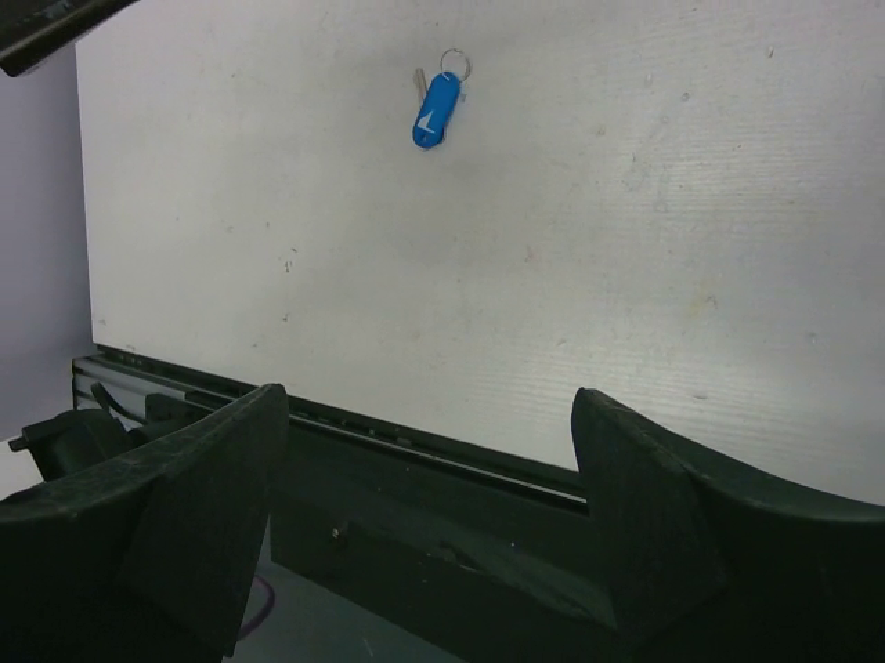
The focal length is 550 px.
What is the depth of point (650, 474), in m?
0.096
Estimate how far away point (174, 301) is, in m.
0.550
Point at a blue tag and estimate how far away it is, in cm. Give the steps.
Location: (429, 131)
Opposite edges: (423, 146), (451, 73)
Size in the image = √((451 − 423)² + (146 − 73)²) = 78 px
Physical size ≈ 4.7 cm
Depth = focal length × physical size ÷ size in the image = 550 × 4.7 ÷ 78 = 33.1 cm
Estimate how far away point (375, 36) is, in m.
0.372
